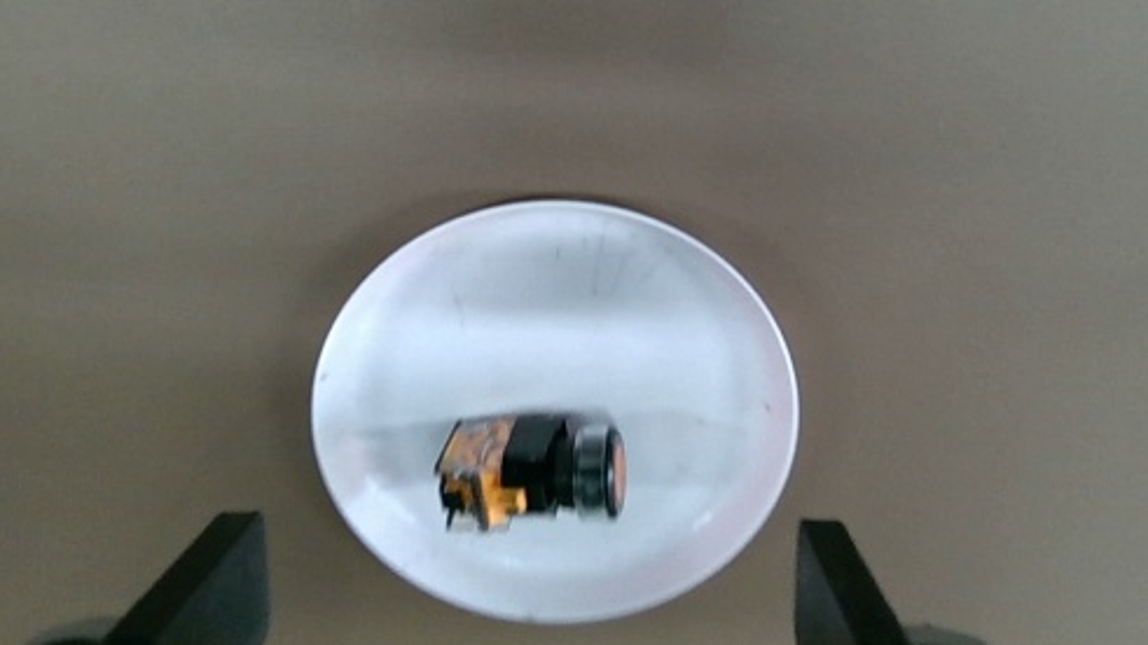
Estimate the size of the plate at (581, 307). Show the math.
True size ≈ 18.4 cm
Edges: (314, 412), (796, 412)
Apparent size = 796 - 314 = 482 px
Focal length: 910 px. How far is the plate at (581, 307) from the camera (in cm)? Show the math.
Distance = focal length * true size / apparent size = 910 * 18.4 / 482 = 34.7 cm
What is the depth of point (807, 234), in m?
0.340
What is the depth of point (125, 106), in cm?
32.0
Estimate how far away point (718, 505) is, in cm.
37.1
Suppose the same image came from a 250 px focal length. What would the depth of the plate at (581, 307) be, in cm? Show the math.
Distance = focal length * true size / apparent size = 250 * 18.4 / 482 = 9.5 cm
